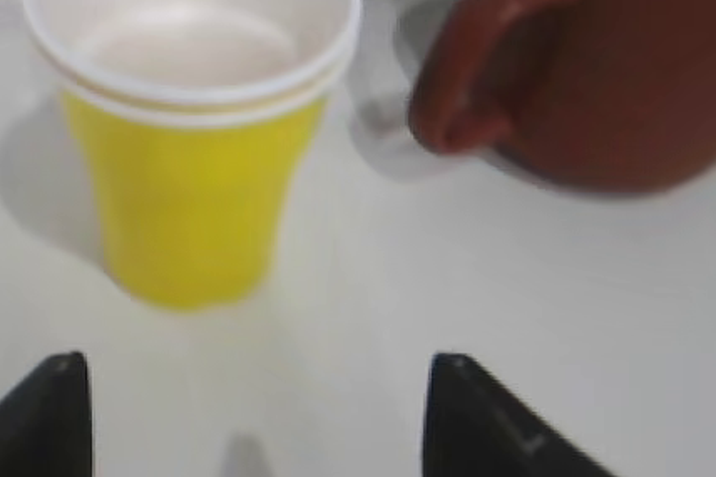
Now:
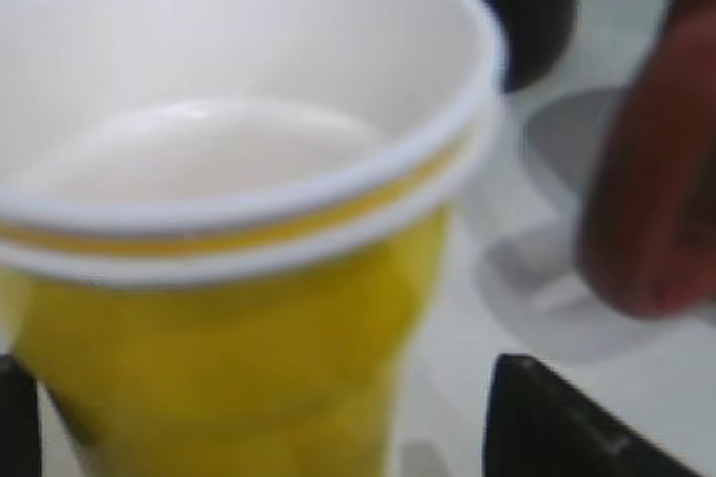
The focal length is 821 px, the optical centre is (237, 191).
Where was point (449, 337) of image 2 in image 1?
[327, 159]
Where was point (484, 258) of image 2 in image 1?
[356, 111]
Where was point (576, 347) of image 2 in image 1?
[402, 170]
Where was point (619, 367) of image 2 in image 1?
[425, 183]
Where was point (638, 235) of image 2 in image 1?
[439, 105]
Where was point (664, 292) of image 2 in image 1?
[454, 139]
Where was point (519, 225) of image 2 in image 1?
[383, 90]
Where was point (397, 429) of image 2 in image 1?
[290, 210]
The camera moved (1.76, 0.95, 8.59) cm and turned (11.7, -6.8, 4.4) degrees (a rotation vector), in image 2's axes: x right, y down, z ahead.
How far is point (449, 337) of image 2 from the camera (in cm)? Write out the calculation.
Same point in image 1: (327, 159)
Lens distortion: small
Without the rotation = (327, 159) rotated by (-11.7, 6.8, -4.4) degrees = (433, 318)
Disparity in y = 318 - 337 = -19 px
Pixels from centre = 318 - 191 = 127 px
Depth = (focal length * move down - pixels from centre * move ahead) / disparity = (821 * 0.95 - 127 * 8.59) / (-19) = (779.95 - 1090.93) / (-19) = -310.98 / (-19) = 16.4 cm
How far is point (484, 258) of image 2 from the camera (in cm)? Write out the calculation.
Same point in image 1: (356, 111)
Lens distortion: small
Without the rotation = (356, 111) rotated by (-11.7, 6.8, -4.4) degrees = (458, 266)
Disparity in x = 458 - 484 = -26 px
Pixels from centre = 458 - 237 = 221 px
Depth = (focal length * move right - pixels from centre * move ahead) / disparity = (821 * 1.76 - 221 * 8.59) / (-26) = (1444.96 - 1898.39) / (-26) = -453.43 / (-26) = 17.4 cm
